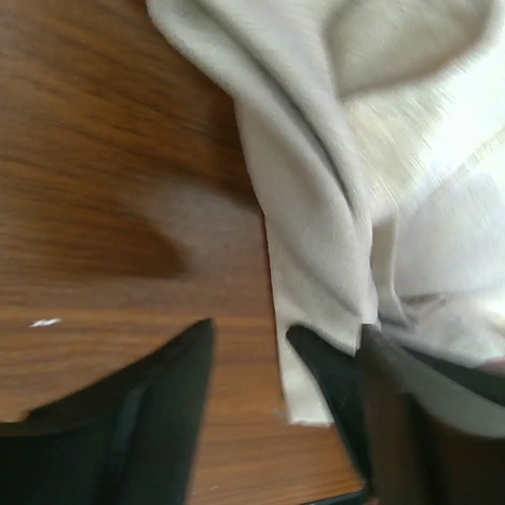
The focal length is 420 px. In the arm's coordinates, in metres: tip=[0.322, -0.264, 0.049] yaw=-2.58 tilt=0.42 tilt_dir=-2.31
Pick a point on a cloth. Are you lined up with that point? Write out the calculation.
Cloth: pixel (446, 161)
Where the gripper would land: (252, 267)
Error right in the image ≈ 0.077 m
Error up in the image ≈ 0.039 m
Image right, in the arm's axes = (cos(yaw), sin(yaw)) = (cos(-2.58), sin(-2.58)) = (-0.846, -0.533)
Image up, in the arm's axes = (-sin(yaw), cos(yaw)) = (0.533, -0.846)
Move = error right × image right + error up × image up = 0.077 × (-0.846, -0.533) + 0.039 × (0.533, -0.846) = (-0.044, -0.074) m
Target = tip + move = (0.322, -0.264) + (-0.044, -0.074) = (0.278, -0.338) m
Distance to move = √((-0.044)² + (-0.074)²) = 0.086 m
Lined up (within 0.02 m)? 0.086 ≥ 0.02, so no
